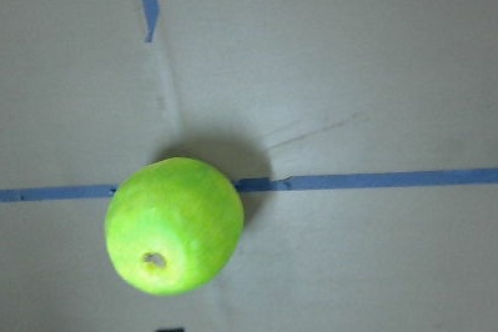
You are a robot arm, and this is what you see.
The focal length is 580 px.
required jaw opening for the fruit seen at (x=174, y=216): 8.1 cm.
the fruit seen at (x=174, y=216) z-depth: 32.8 cm.
